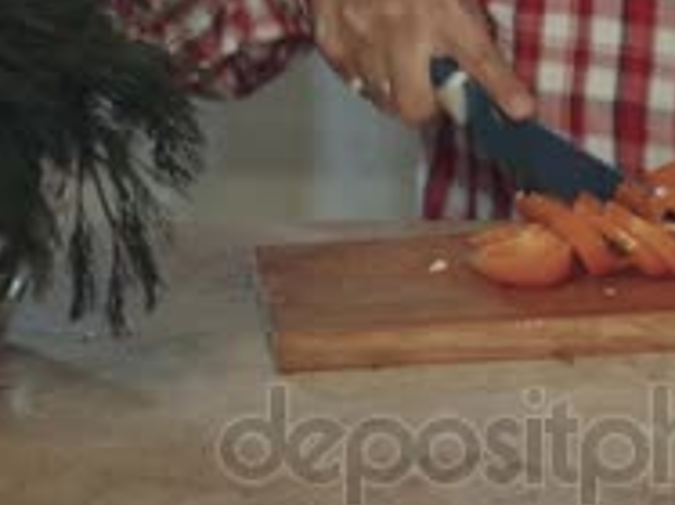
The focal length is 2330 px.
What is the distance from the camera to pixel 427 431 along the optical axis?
3.62 feet

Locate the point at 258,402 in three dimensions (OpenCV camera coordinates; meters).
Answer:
(-0.04, 0.07, 1.16)

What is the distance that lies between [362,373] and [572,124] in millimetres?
565

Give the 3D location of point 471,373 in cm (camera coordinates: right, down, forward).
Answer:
(7, 6, 119)

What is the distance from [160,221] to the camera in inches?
47.0

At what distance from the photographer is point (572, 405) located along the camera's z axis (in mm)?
1134

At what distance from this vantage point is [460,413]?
3.70 feet

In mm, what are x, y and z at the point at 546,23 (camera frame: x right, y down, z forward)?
(155, -170, 1722)

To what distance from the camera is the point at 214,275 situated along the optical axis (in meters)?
1.39

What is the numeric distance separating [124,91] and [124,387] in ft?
0.50

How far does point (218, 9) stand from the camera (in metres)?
1.68

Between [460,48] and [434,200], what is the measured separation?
367 millimetres

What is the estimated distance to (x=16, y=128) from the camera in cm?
109

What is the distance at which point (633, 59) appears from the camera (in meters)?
1.70

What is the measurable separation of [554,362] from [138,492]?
27cm

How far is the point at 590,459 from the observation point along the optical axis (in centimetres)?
105

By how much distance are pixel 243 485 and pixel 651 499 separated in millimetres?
180

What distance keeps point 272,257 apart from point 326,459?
0.32m
